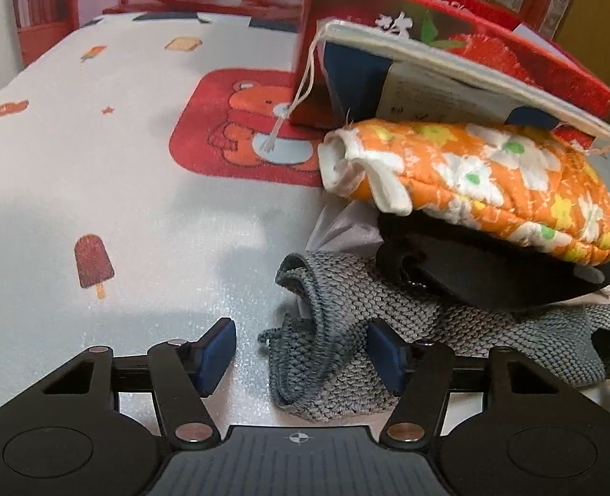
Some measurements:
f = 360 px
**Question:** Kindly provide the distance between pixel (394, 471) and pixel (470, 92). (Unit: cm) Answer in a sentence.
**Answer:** distance from pixel (394, 471) to pixel (470, 92) is roughly 19.1 centimetres

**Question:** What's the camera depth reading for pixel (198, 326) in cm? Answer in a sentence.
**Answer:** The photo places pixel (198, 326) at a depth of 16.4 centimetres.

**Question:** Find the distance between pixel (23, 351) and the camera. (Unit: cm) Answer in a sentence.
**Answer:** The z-distance from the camera to pixel (23, 351) is 13.4 centimetres.

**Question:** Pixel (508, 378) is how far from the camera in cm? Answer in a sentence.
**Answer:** The camera's distance to pixel (508, 378) comes out to 7.2 centimetres.

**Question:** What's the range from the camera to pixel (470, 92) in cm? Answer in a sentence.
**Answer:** Along the camera's viewing axis, pixel (470, 92) is 17.1 centimetres out.

